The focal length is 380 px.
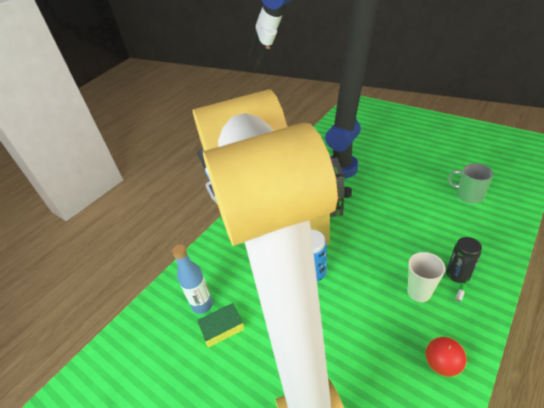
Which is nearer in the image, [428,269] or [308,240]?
[308,240]

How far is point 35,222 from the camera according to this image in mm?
2441

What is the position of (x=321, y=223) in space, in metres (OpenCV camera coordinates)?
(0.140, 0.056, 1.058)

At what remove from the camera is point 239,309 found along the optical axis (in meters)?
1.00

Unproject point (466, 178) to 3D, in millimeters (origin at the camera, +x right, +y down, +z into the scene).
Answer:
(589, -79, 1142)

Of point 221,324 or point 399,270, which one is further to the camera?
point 399,270

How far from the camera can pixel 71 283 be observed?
2.04 metres

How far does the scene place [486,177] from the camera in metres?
1.17

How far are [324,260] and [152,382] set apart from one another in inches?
19.96

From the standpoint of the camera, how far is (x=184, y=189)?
2514mm

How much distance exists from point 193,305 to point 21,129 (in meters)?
1.68

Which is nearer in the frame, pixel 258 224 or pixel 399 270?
pixel 258 224

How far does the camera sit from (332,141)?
49.23 inches

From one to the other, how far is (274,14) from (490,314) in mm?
982

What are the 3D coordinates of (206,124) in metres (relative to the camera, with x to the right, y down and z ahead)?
(-0.076, -0.092, 0.434)

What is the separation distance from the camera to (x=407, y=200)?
122.2 cm

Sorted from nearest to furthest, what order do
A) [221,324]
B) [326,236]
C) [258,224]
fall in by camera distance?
[258,224] → [221,324] → [326,236]

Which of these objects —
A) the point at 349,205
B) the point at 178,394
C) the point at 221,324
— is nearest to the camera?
the point at 178,394

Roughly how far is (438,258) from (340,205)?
13.64 inches

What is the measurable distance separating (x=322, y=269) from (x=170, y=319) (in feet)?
1.39

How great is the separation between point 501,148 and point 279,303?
1.29 m

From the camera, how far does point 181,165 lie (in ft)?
8.93

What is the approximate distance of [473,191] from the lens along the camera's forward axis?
3.773 ft
